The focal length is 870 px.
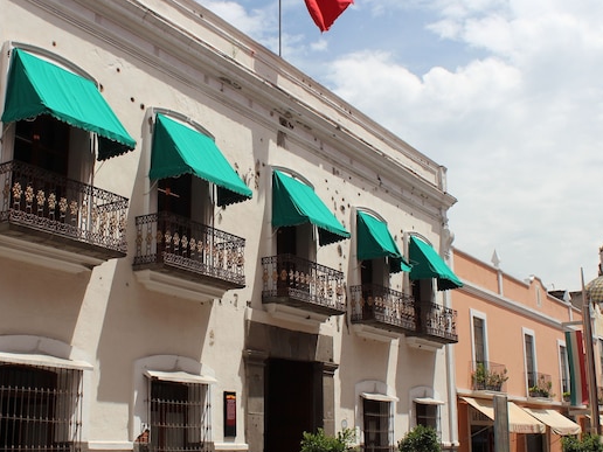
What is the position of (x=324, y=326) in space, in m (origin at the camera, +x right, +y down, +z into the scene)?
(0.47, 2.08, 18.16)

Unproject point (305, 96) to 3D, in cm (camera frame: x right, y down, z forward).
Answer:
(8, -280, 1891)

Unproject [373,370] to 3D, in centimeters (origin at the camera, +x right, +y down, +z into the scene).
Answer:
(161, 326, 1980)

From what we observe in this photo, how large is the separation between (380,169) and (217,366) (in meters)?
8.21

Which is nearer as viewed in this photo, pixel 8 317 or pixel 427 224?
pixel 8 317

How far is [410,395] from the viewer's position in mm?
21376

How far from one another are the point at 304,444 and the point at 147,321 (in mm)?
3205

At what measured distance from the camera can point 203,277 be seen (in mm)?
13817

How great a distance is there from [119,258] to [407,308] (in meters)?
9.51

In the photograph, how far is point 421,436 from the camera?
16968 millimetres

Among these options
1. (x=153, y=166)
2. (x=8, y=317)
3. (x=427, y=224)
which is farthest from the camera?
(x=427, y=224)

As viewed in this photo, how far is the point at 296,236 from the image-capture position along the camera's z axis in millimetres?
17876

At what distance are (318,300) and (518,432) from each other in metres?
11.4

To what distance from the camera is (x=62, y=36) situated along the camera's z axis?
12.7m

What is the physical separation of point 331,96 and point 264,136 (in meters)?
3.23

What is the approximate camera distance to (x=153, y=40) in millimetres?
14380

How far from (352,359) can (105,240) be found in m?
8.39

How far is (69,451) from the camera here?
38.4 ft

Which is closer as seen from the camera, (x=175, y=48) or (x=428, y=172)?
(x=175, y=48)

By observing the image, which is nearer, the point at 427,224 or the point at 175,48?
the point at 175,48

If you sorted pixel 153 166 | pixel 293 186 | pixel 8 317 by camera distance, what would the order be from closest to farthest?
pixel 8 317, pixel 153 166, pixel 293 186

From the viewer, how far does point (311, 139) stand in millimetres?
18840

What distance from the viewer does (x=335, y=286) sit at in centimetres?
1848
